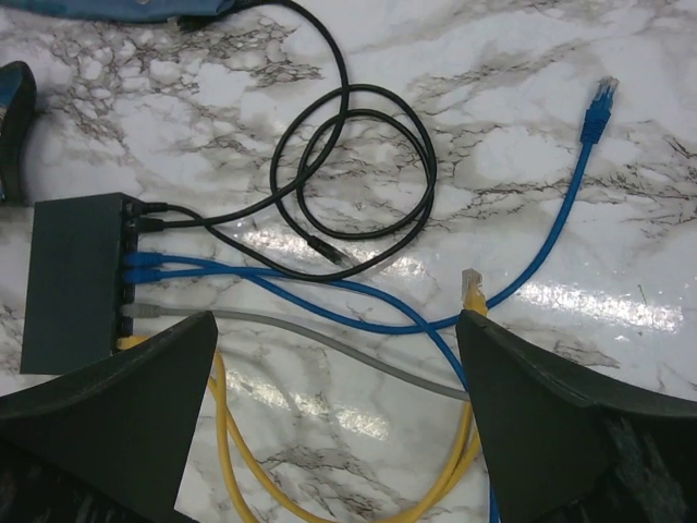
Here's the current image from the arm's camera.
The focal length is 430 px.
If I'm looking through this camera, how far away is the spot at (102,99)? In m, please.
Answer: 0.423 meters.
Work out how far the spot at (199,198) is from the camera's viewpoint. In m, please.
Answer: 0.375 meters.
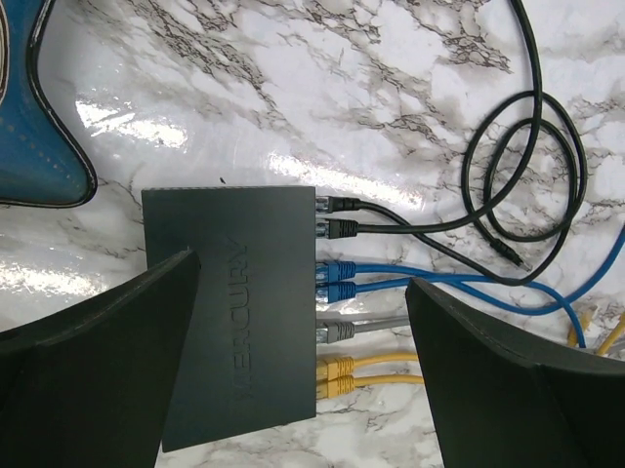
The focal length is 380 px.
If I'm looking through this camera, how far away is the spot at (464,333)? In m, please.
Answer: 0.093 meters.
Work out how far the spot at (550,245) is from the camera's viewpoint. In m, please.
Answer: 0.354 meters.
